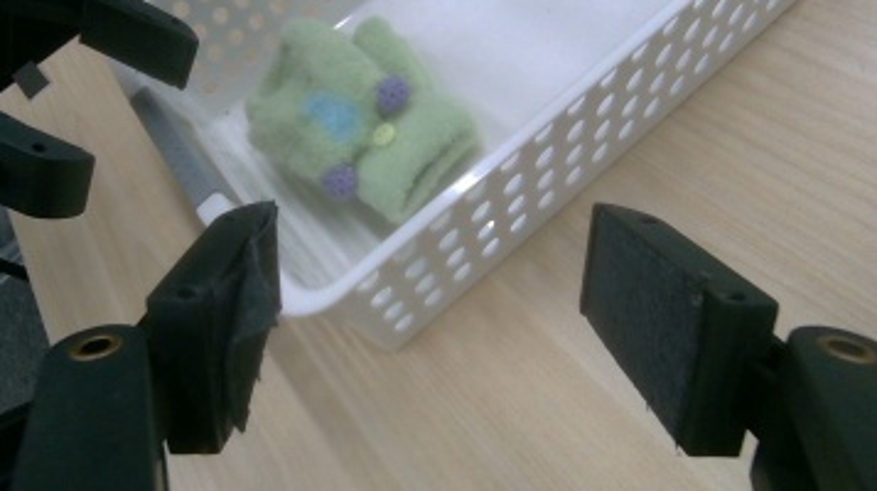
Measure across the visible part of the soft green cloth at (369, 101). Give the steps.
Physical size ≈ 8.0 cm
Edges: (307, 178), (411, 51)
Apparent size = √((411 − 307)² + (178 − 51)²) = 164 px
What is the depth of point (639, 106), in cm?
20.2
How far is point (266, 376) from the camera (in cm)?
23.6
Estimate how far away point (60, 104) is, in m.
0.397
